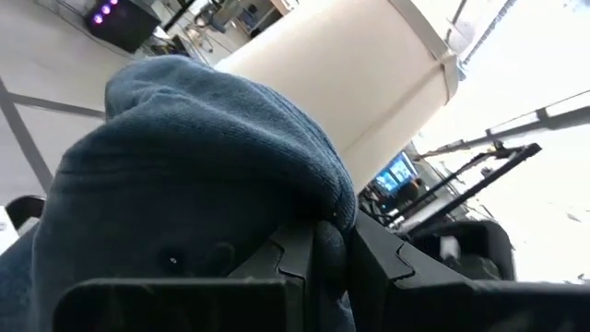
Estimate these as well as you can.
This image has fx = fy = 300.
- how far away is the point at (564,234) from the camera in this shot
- 3.063 meters.
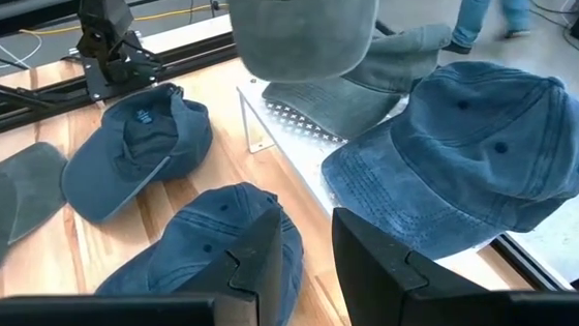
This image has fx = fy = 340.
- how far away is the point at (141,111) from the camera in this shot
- 0.589 meters.
